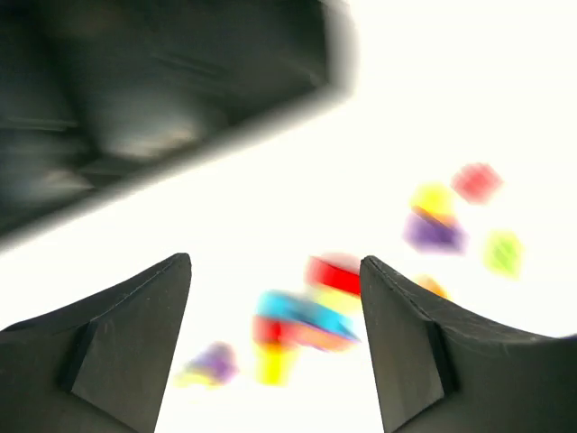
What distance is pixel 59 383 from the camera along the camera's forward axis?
0.215ft

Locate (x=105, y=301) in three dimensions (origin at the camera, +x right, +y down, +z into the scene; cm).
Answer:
(-4.7, 2.1, 9.2)

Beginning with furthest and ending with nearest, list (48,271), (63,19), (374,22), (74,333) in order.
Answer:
(374,22), (48,271), (63,19), (74,333)

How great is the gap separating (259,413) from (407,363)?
322mm

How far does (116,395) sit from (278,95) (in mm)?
304

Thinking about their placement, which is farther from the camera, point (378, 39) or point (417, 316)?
point (378, 39)

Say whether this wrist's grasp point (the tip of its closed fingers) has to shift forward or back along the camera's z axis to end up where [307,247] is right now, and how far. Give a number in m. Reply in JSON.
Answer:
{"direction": "forward", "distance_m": 0.208}

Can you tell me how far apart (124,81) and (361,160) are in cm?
23.7

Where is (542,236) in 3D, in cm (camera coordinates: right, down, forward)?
(28.6, 1.6, 38.7)

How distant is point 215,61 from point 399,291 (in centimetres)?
30.3

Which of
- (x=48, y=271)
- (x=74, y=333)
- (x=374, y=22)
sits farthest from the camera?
(x=374, y=22)

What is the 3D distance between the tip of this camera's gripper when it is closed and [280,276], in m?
0.21

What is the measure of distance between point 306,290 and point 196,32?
270 mm

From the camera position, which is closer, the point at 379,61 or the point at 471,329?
the point at 471,329

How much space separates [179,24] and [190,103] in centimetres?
7.1

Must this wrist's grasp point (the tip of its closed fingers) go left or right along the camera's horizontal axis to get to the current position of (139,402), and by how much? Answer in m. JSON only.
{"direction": "left", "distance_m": 0.036}

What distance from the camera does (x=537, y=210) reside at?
0.39m

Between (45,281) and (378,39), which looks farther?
(378,39)

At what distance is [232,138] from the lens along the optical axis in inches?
13.38

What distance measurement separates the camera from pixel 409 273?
0.37 m

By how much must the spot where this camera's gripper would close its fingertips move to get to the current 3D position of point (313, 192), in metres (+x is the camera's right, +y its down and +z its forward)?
(0.034, -0.046, 0.205)

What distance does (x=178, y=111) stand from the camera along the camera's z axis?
0.33 meters

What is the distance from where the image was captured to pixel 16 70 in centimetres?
29.4

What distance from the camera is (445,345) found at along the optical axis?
6.7cm

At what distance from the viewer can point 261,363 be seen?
30.6 centimetres

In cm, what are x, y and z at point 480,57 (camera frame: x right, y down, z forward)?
(20.6, -17.4, 36.7)

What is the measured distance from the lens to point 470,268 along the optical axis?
0.38 metres
